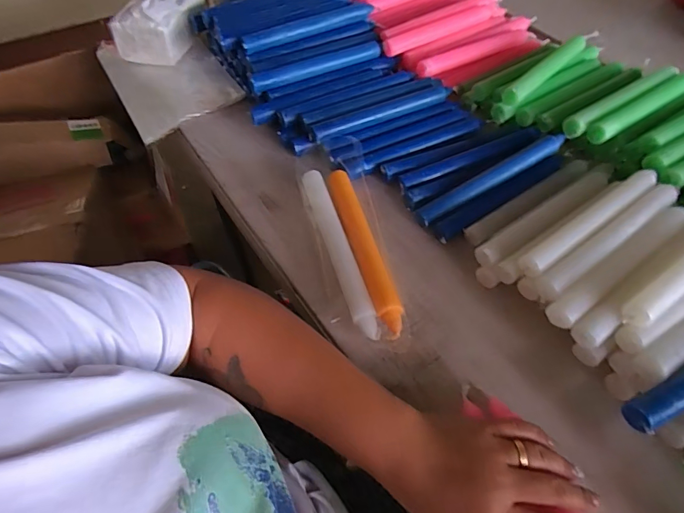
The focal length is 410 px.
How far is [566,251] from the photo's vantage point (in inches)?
14.67

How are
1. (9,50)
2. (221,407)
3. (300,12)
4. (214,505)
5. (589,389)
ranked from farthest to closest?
(9,50), (300,12), (589,389), (221,407), (214,505)

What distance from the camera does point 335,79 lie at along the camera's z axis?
555 mm

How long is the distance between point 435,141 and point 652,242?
0.834ft

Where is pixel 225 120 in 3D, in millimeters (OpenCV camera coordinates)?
(-165, -191, 580)

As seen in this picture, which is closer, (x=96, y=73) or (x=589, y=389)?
(x=589, y=389)

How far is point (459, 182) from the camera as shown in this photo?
0.466 m

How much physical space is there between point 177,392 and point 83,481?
7.4 cm

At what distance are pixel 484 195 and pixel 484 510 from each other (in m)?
0.309

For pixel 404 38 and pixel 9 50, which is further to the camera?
pixel 9 50

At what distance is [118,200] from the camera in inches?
32.54

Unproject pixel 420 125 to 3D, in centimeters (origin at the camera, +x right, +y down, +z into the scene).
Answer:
(10.1, -16.9, 52.9)

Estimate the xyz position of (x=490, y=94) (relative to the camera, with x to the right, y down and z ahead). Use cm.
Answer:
(19.8, -21.5, 54.7)

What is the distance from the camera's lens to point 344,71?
1.843 ft

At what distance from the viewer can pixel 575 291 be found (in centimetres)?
34.8

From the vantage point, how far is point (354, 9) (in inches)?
23.79

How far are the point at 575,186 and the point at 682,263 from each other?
132mm

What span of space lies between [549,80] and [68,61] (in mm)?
882

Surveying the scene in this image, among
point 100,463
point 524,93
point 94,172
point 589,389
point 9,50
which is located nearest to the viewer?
point 100,463

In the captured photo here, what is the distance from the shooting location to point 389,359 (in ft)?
1.218

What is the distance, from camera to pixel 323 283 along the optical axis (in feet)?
1.367

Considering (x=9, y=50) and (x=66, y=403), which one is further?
(x=9, y=50)

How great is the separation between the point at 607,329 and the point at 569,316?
0.100 feet
